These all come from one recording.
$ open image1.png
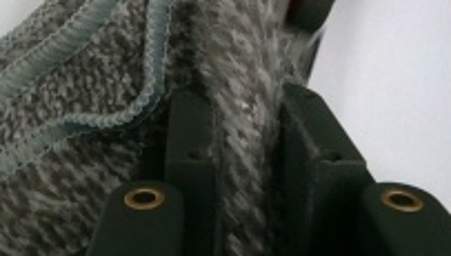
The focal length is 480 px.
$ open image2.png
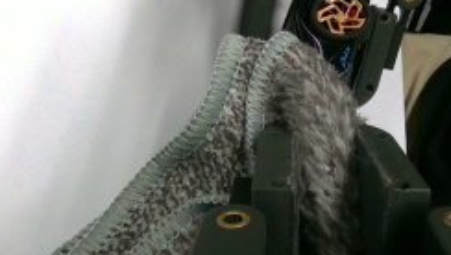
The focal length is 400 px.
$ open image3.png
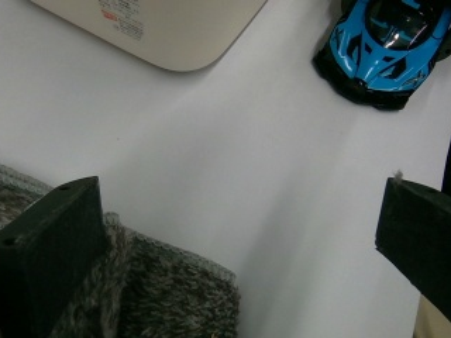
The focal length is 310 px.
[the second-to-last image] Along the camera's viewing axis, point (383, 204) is 7.3 cm out.
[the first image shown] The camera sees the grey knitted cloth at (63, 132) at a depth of 11.8 cm.
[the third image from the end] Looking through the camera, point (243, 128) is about 9.2 cm away.
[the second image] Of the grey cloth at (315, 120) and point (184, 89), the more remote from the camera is point (184, 89).
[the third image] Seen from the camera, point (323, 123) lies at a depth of 19.6 cm.
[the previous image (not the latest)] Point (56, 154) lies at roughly 18.1 cm from the camera.
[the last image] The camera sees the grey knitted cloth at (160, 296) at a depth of 11.9 cm.
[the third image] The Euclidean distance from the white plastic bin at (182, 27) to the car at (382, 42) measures 13.0 cm.
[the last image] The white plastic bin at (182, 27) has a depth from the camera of 15.7 cm.
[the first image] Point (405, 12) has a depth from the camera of 17.0 cm.
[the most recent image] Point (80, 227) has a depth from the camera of 8.0 cm.
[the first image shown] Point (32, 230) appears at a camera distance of 10.9 cm.
